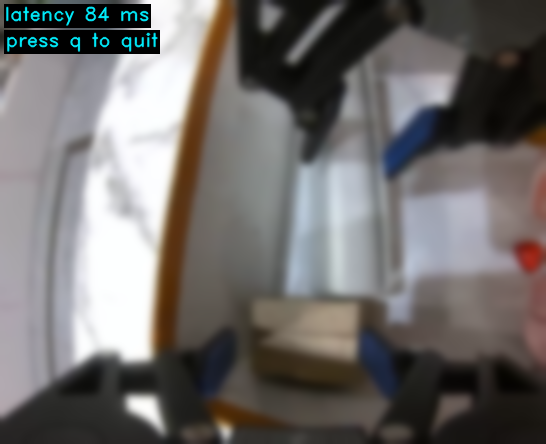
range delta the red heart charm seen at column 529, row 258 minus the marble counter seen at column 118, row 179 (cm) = -17.5
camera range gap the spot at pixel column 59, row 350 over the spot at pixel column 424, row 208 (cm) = 84.8
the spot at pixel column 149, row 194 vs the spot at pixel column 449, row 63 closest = spot at pixel column 449, row 63
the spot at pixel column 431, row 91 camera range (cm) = 19.8
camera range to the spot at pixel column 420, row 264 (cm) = 18.6
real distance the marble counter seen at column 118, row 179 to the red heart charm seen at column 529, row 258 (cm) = 36.4
